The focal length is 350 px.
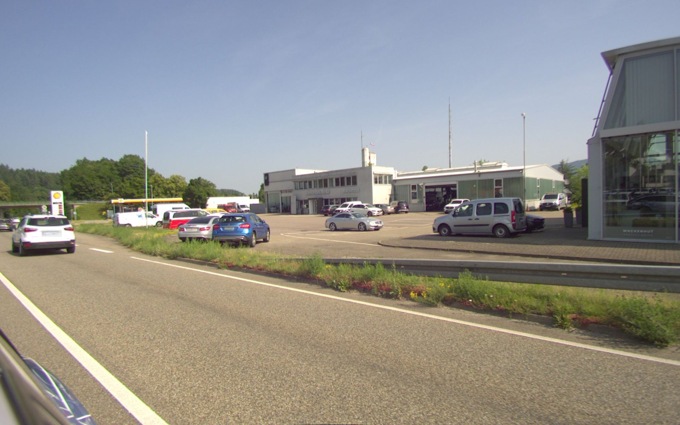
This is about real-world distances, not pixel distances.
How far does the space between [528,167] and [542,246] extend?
39123 mm

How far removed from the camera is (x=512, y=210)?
50.3ft

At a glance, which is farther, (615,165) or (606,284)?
(615,165)

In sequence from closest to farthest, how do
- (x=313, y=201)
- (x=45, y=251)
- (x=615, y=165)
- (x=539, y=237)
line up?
1. (x=45, y=251)
2. (x=539, y=237)
3. (x=313, y=201)
4. (x=615, y=165)

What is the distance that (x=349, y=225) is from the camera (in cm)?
2528

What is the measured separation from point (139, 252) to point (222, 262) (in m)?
7.27

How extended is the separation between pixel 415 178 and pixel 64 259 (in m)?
48.2

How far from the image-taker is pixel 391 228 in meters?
29.6

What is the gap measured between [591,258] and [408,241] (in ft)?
24.0

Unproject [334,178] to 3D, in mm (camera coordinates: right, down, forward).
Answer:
(-83, -4862, 54124)

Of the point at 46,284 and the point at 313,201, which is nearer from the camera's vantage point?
the point at 46,284

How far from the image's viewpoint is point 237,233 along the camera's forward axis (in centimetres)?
1495

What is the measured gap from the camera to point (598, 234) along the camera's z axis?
15.3 m

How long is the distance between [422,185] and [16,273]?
148 feet

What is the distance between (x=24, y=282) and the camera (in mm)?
8430

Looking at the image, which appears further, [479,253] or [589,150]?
[589,150]

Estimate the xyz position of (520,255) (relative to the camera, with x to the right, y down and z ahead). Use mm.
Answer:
(5899, 1361, 11243)

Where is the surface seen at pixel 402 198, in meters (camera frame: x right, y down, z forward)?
(9.96, -1.79, 51.69)

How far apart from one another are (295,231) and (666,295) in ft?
89.2

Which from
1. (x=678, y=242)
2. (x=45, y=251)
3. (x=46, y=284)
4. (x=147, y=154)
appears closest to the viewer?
(x=46, y=284)

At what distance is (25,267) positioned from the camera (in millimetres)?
11279

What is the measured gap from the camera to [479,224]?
53.3 feet

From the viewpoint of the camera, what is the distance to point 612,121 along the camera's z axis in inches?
504
